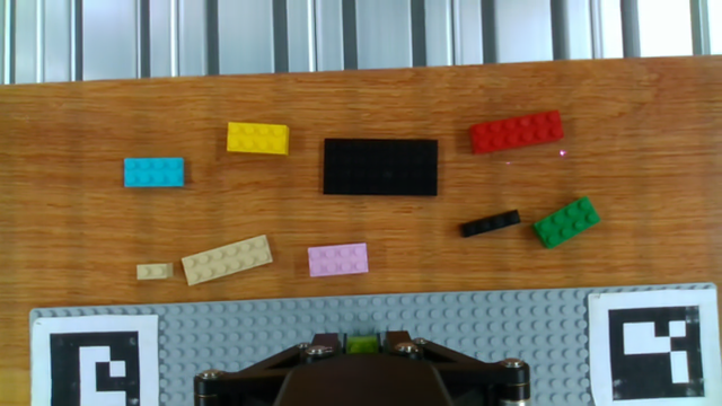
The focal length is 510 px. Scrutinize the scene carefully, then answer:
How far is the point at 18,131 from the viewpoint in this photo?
0.296 m

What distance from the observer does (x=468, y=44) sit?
29.5 centimetres

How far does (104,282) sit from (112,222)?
0.034m

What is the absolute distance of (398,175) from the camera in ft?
0.939

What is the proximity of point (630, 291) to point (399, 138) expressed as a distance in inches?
6.06

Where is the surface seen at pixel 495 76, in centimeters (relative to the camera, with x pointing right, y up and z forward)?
(7.5, 7.7, 29.2)

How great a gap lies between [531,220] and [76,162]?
0.263 m

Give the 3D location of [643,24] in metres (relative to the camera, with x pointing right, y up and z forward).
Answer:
(0.160, 0.107, 0.294)

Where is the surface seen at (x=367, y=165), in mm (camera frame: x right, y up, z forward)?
(1, 25, 287)

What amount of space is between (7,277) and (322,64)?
0.717 feet

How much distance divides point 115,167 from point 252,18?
0.117m

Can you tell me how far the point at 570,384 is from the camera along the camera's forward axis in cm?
28.2

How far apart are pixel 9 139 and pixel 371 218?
21.5 centimetres

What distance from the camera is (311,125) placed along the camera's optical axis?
293mm

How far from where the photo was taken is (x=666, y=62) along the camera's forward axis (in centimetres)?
29.1

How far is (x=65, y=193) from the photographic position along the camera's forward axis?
294 millimetres

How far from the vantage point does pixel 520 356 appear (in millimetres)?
283

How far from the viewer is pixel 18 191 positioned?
0.965ft
